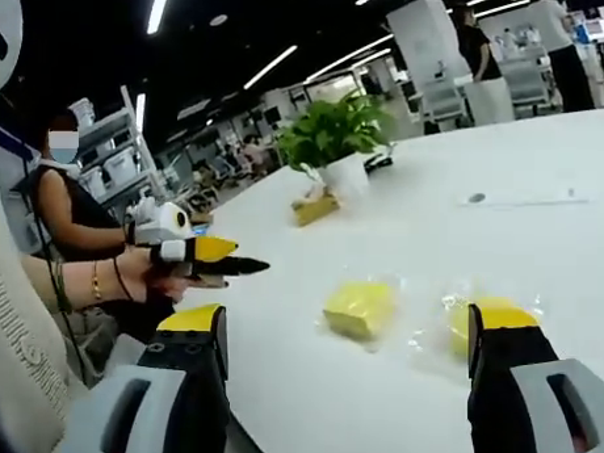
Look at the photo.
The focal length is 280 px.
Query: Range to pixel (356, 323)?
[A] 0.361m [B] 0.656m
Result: A
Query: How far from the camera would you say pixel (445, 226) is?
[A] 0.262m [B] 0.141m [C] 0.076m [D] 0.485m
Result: D
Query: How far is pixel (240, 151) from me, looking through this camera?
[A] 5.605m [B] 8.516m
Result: A
